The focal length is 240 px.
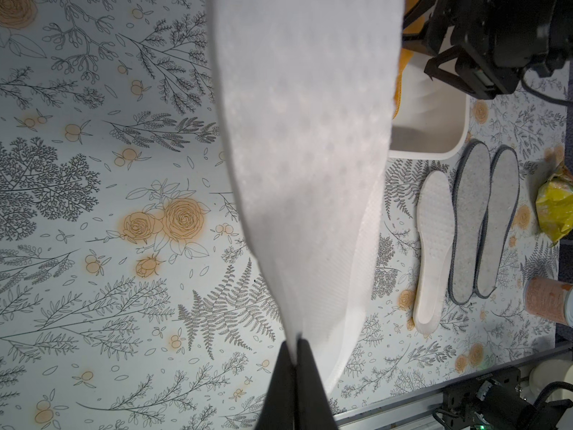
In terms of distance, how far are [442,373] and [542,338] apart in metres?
0.30

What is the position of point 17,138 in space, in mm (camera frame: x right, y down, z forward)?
(-234, -62, 214)

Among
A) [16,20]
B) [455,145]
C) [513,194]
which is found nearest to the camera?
[16,20]

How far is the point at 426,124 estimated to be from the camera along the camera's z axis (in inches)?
13.56

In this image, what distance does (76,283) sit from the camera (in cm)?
23.2

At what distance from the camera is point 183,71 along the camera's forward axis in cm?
25.6

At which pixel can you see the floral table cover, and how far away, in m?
[56,222], 0.225 m

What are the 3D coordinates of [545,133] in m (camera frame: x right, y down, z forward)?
(0.529, -0.155, 0.479)

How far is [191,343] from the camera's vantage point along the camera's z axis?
268mm

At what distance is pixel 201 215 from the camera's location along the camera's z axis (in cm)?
26.7

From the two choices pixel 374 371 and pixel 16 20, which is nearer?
pixel 16 20

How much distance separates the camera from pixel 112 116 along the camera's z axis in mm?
237

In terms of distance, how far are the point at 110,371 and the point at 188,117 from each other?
0.25m

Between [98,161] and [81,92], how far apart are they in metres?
0.06

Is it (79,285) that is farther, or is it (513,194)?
(513,194)

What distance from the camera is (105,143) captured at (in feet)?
0.77

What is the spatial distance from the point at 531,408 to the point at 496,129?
1.436 feet

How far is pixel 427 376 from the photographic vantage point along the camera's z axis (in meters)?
0.39

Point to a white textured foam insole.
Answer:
(309,149)
